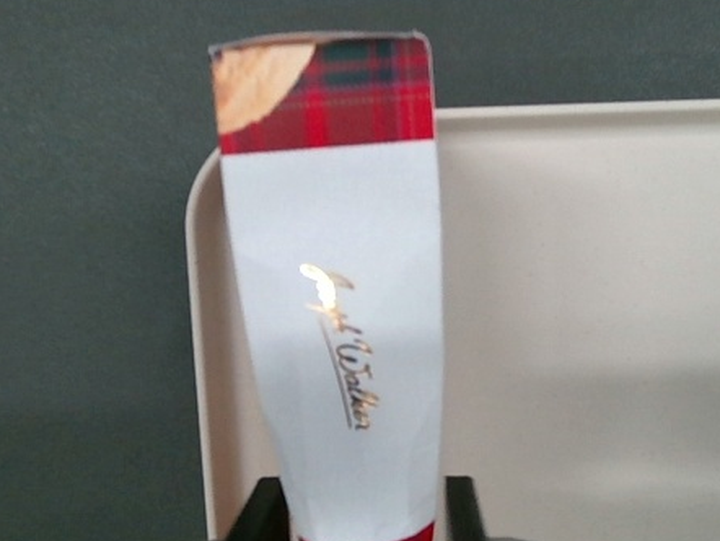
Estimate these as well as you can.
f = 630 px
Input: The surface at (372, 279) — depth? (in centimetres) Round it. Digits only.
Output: 11
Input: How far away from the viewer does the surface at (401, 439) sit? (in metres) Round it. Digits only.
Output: 0.11
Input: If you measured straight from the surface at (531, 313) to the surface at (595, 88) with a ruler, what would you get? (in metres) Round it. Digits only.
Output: 0.08
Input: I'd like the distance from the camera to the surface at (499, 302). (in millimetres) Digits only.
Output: 199
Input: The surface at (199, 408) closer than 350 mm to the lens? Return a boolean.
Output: true
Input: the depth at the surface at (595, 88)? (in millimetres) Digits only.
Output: 200
